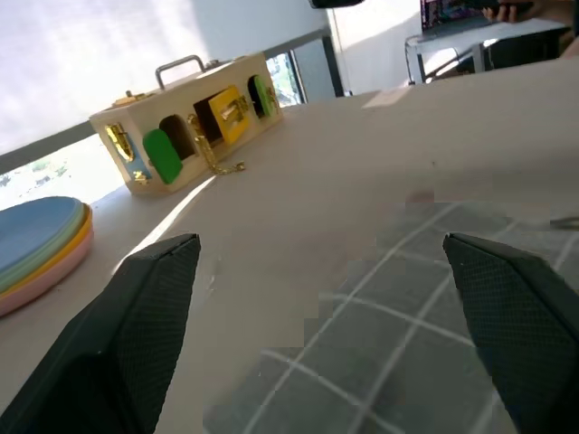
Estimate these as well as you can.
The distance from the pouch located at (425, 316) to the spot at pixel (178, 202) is 16.0 inches.
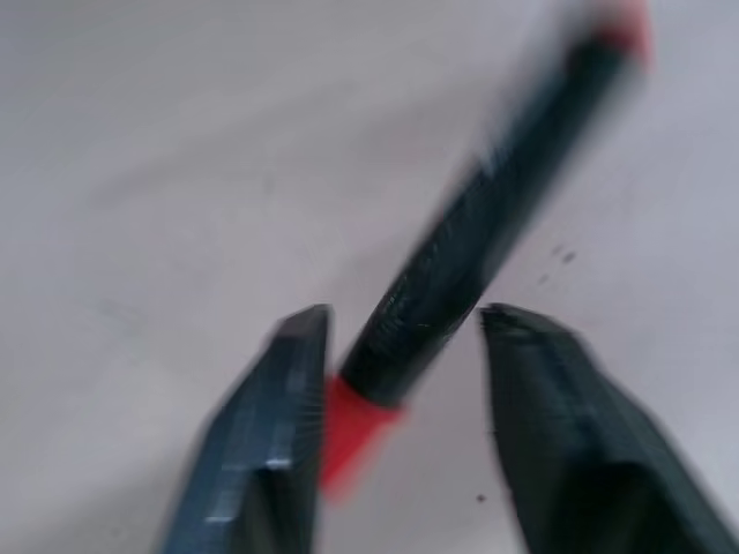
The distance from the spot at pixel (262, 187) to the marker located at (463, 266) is 3.3 inches.
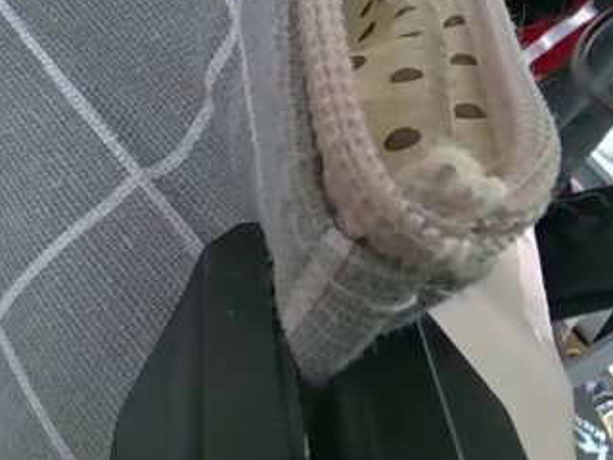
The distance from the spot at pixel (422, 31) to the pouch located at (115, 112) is 1.9 inches.
